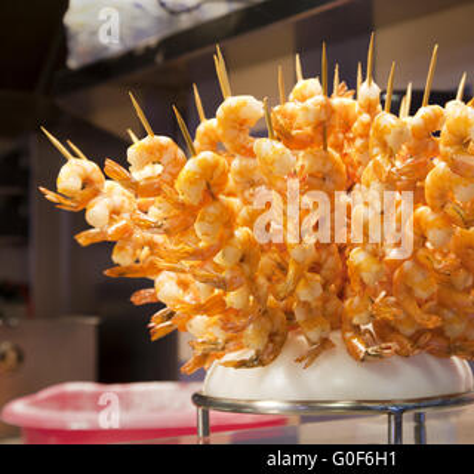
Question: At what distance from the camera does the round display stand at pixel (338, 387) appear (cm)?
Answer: 98.6 cm.

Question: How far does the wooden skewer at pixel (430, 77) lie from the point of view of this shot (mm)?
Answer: 983 mm.

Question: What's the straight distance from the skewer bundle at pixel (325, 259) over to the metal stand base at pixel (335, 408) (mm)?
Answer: 121 mm.

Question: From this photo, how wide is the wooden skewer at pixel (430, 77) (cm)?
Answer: 0.4 cm.

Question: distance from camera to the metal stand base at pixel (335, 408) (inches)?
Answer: 38.2 in.

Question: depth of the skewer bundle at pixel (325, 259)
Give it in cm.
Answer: 97.7 cm.

